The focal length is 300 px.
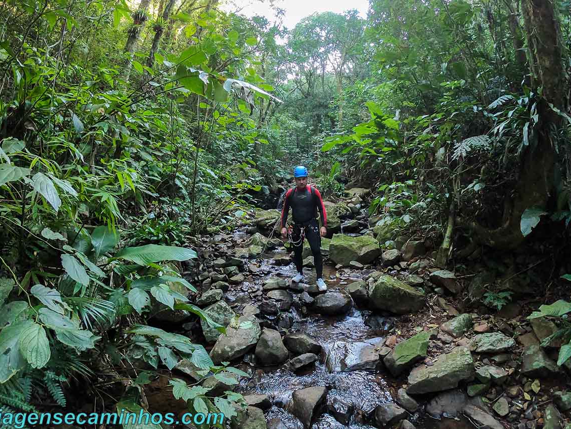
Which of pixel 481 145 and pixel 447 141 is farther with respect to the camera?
pixel 447 141

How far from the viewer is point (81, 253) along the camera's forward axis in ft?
6.11

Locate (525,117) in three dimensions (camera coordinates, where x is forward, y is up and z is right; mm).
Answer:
(3011, 994, 2463)

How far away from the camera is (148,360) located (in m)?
2.17

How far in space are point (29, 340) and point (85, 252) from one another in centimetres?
98

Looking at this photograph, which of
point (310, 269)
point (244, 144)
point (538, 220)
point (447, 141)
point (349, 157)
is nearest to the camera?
point (538, 220)

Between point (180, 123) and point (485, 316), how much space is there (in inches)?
211

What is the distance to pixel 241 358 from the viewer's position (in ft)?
11.5

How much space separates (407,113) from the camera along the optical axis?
680cm

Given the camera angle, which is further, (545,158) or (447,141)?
(447,141)

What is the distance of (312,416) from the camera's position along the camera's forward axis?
275 centimetres

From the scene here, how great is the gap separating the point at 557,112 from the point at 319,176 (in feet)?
29.3

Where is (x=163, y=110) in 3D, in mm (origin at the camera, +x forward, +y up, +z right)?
(3999, 1353, -1573)

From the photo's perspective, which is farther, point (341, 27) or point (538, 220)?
point (341, 27)

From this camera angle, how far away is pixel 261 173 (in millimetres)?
11063

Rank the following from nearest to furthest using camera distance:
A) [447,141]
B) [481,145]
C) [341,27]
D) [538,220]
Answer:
[538,220] → [481,145] → [447,141] → [341,27]

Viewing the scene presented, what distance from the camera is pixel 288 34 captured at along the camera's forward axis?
18.6 meters

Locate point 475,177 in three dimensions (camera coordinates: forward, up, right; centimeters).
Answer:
(419, 53, 269)

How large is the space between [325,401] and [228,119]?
13.4ft

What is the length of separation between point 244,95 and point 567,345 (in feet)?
10.4

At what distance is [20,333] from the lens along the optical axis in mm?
1355

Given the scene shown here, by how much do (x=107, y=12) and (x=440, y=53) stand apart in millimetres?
4845

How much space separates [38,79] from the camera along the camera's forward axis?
2360 millimetres
